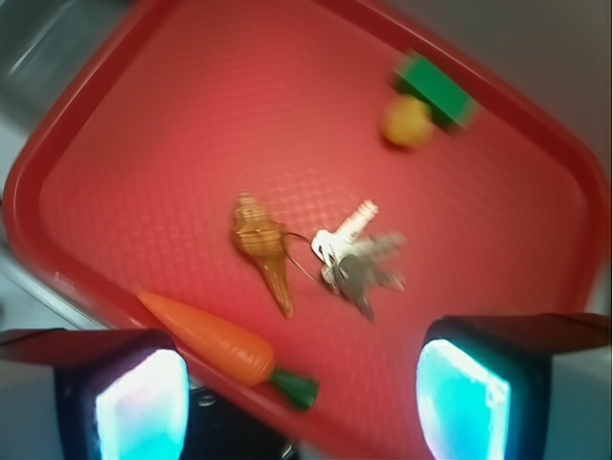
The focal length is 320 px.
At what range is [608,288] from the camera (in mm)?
241

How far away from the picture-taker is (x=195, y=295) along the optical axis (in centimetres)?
21.5

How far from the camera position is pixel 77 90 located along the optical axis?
214 millimetres

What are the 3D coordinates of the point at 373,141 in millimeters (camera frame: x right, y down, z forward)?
(64, -73, 246)

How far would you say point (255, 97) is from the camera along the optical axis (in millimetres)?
240

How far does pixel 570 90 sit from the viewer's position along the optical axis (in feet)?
0.91

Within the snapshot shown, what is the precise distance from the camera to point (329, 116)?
24.4 centimetres

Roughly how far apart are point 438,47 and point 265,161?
0.17m

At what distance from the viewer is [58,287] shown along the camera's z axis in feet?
0.64

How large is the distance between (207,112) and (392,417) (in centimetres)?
25.8

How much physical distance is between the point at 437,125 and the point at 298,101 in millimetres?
116

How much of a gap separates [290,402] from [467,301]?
0.497ft

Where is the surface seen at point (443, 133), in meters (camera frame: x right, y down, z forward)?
(0.125, -0.083, 0.254)

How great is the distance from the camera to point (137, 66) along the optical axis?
232 millimetres

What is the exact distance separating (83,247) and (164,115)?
11.0 centimetres

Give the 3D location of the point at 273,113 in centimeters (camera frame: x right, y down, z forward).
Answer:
(-1.4, -9.2, 24.0)

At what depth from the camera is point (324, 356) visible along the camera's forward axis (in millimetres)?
218

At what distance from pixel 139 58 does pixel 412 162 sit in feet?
0.74
